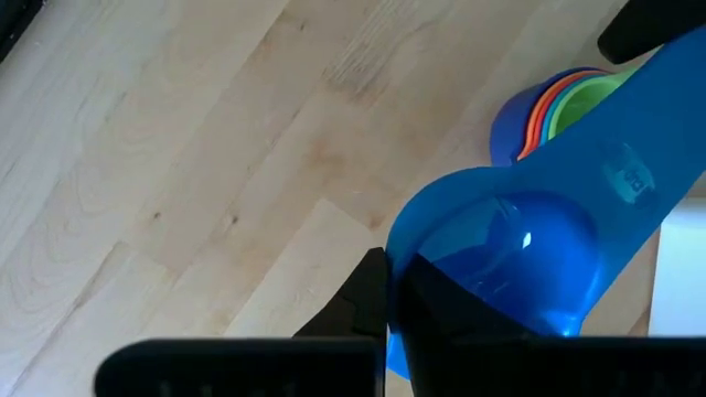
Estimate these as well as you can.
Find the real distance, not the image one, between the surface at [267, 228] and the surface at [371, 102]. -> approximately 11.6 centimeters
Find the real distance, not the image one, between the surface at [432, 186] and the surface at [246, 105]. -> approximately 18.7 centimeters
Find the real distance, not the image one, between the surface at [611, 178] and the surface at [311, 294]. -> approximately 21.4 centimeters
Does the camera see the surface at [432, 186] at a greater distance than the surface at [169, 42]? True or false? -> false
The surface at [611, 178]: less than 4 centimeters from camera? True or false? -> false
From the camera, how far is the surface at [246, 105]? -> approximately 24.2 centimeters
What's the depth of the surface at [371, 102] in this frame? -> approximately 25.3 centimeters
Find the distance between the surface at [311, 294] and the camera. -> approximately 26.4 centimeters
